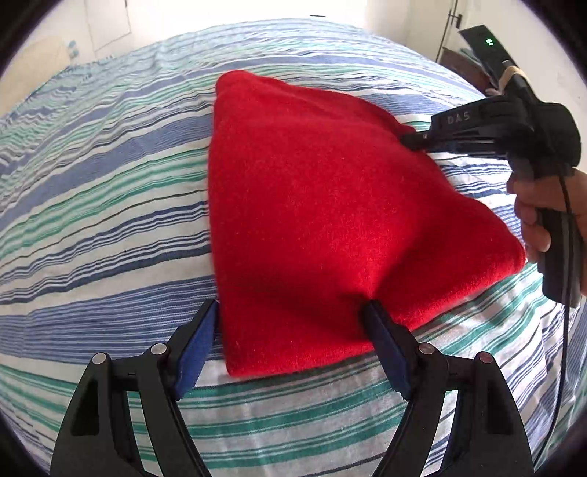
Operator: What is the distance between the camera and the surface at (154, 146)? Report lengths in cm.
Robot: 19 cm
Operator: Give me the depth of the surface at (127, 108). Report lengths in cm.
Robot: 24 cm
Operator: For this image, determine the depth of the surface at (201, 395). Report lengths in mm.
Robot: 91 mm
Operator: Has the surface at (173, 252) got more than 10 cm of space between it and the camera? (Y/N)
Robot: Y
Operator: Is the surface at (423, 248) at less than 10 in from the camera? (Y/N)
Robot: Y
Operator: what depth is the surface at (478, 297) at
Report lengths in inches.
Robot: 5 in
